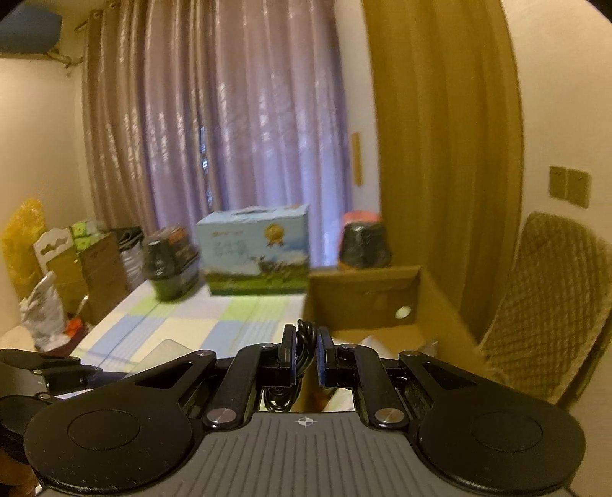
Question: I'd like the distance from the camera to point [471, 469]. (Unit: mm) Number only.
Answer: 36

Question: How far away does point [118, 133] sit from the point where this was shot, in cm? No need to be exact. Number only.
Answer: 147

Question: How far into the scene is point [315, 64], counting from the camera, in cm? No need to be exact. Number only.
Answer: 127

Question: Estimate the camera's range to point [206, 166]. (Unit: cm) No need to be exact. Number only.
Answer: 152

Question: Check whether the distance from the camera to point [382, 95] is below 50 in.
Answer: yes

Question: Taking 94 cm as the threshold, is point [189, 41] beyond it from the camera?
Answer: yes

